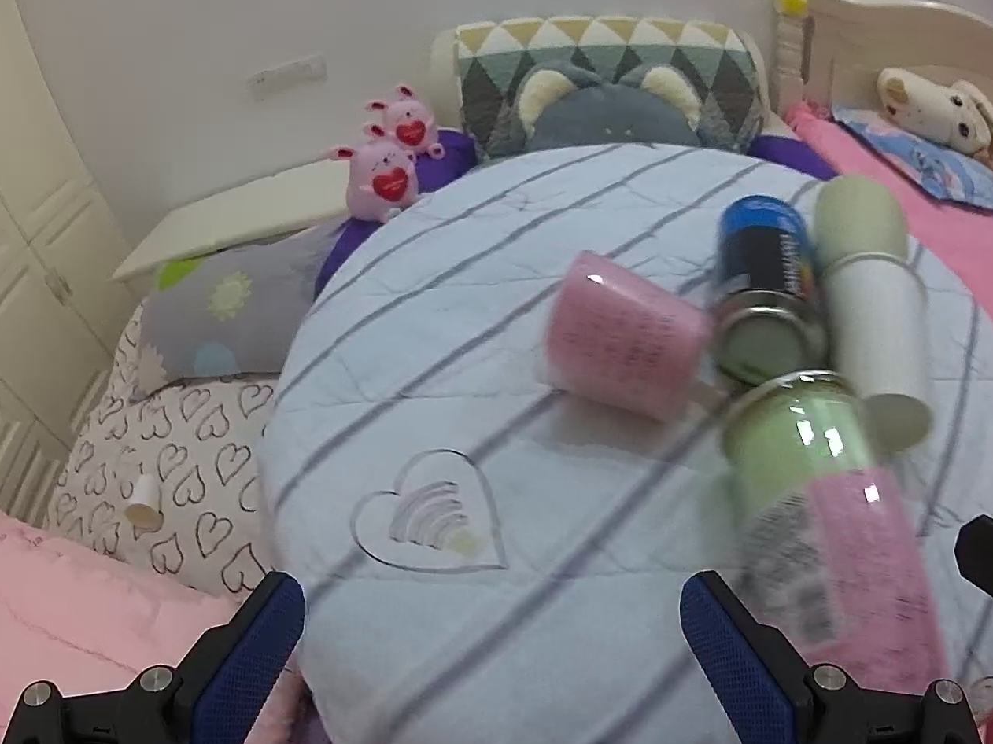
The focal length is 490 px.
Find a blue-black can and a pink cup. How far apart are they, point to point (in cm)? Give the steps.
Blue-black can: at (768, 325), depth: about 20.1 cm
Pink cup: at (624, 343), depth: about 19.8 cm
Offset across the image: about 7.8 cm
Depth offset = 20.1 - 19.8 = 0.3 cm
Total distance = sqrt(offset across the image^2 + depth offset^2) = sqrt(7.8^2 + 0.3^2) = 7.8 cm
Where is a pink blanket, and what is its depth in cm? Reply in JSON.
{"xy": [104, 624], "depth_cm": 43.4}
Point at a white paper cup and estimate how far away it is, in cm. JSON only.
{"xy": [877, 300], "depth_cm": 18.1}
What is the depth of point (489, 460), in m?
0.23
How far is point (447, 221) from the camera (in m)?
0.37
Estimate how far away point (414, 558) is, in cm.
20.5
